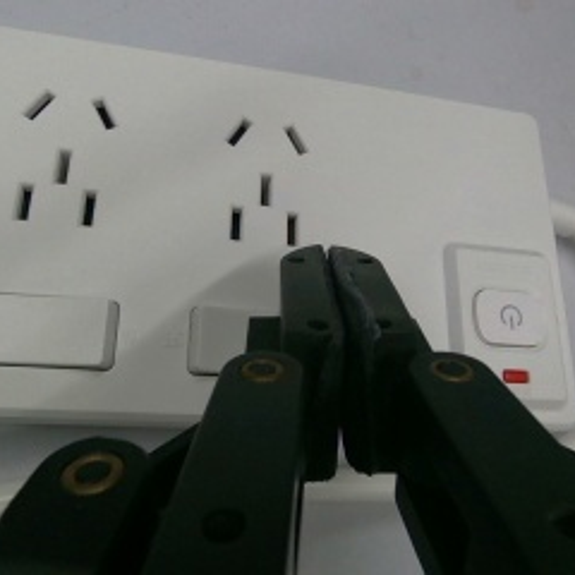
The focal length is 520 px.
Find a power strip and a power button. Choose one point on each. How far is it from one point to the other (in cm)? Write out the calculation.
Power strip: at (56, 192), depth ≈ 10.8 cm
Power button: at (506, 307), depth ≈ 12.1 cm
Offset across the image ≈ 10.2 cm
Depth offset = 12.1 - 10.8 = 1.3 cm
Straight-line distance = sqrt(offset across the image^2 + depth offset^2) = sqrt(10.2^2 + 1.3^2) = 10.3 cm
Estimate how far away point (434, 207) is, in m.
0.126
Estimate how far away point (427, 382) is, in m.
0.070
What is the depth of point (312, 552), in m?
0.121
